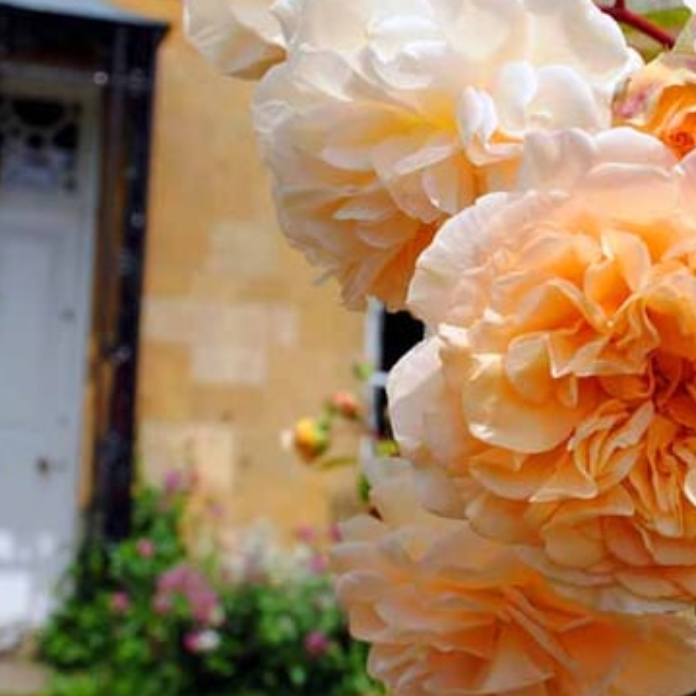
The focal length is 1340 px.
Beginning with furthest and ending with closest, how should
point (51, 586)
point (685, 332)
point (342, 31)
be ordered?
point (51, 586)
point (342, 31)
point (685, 332)

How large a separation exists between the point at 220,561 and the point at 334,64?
17.3 feet

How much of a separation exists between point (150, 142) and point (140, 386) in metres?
1.04

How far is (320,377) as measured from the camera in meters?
5.98

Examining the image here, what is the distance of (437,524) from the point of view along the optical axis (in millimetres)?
528

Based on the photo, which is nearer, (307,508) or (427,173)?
(427,173)

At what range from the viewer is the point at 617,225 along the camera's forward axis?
408 mm

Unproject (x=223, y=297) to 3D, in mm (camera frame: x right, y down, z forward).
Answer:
(-542, -222, 5906)

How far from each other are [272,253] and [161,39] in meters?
1.03

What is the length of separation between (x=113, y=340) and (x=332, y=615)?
149 centimetres

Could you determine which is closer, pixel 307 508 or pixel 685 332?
pixel 685 332

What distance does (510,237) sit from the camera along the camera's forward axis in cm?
41

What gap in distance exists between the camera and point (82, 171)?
19.9 ft

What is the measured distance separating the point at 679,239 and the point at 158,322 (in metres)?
5.50

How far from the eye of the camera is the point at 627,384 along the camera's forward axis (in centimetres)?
41

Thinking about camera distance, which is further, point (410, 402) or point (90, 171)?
point (90, 171)

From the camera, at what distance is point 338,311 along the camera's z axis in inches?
241

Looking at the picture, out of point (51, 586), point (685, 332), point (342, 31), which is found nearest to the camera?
point (685, 332)

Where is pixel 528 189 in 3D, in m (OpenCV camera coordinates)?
(0.06, -0.05, 0.41)

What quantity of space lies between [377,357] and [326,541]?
0.91 metres

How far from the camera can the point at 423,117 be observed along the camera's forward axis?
48 centimetres

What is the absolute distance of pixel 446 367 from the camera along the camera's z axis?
0.41 meters

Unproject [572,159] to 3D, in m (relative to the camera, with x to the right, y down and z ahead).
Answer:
(0.07, -0.06, 0.40)
